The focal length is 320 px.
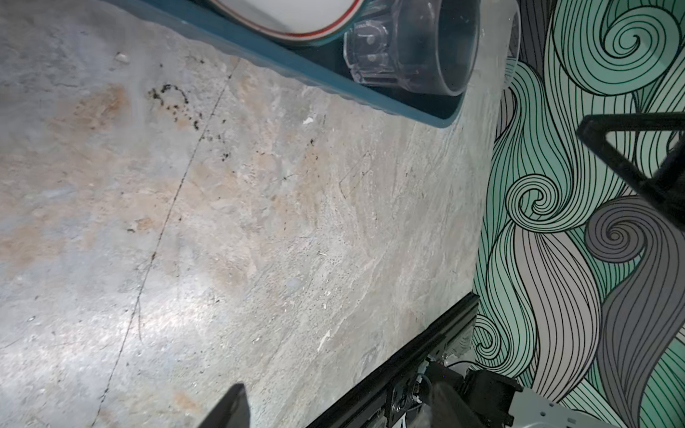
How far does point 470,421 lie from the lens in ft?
0.254

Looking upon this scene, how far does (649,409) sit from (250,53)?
87.4cm

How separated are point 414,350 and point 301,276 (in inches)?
12.70

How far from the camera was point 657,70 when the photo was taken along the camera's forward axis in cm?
56.9

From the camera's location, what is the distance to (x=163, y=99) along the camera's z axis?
0.181 metres

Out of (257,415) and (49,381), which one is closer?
(49,381)

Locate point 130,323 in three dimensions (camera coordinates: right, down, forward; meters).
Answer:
(-0.123, 0.059, 0.188)

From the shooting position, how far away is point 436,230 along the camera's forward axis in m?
0.514

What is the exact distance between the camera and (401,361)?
19.38 inches

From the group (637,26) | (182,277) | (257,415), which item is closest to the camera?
(182,277)

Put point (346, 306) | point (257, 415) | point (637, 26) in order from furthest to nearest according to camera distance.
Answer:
point (637, 26) > point (346, 306) > point (257, 415)

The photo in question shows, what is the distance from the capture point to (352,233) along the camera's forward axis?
13.45 inches

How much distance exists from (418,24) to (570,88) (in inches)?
23.18

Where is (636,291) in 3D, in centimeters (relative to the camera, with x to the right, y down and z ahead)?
(55.0, 13.6, 61.1)

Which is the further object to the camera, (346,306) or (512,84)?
(512,84)

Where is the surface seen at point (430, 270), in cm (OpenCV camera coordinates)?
(14.2, 8.5, 52.4)

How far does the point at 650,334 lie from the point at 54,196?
0.864 meters

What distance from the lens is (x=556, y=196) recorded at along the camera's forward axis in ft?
2.219

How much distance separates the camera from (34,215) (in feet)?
0.485

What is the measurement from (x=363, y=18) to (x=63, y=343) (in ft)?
0.923

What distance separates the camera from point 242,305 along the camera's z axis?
0.812ft

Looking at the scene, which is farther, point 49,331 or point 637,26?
point 637,26

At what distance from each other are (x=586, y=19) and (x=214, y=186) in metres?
0.763
